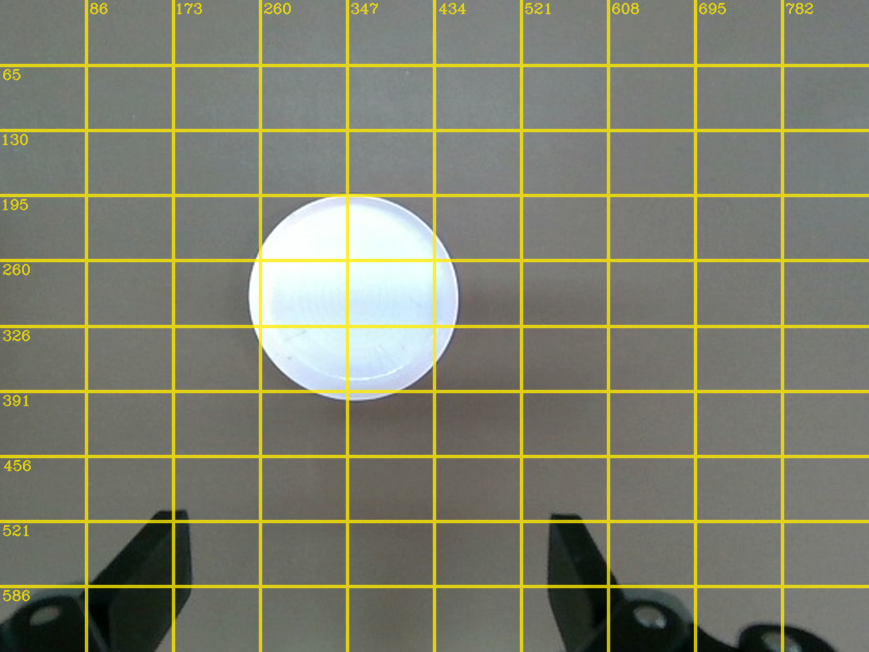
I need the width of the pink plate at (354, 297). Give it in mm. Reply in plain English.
Something like 185 millimeters.
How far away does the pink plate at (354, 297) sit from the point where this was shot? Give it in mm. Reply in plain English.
Somewhere near 546 millimeters.
